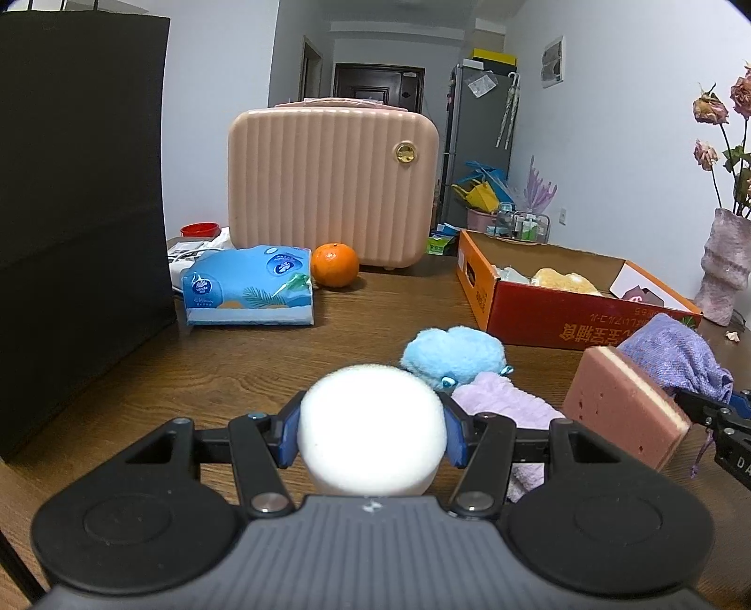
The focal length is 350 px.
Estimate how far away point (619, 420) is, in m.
0.177
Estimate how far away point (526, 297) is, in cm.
32.5
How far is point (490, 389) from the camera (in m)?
0.210
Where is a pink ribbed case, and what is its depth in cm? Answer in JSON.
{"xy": [317, 172], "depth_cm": 44.7}
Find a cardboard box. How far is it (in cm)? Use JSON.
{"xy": [520, 314], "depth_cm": 33.4}
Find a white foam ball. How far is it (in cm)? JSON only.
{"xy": [371, 433], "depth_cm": 10.6}
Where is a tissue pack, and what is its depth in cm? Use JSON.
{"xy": [262, 285], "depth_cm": 32.8}
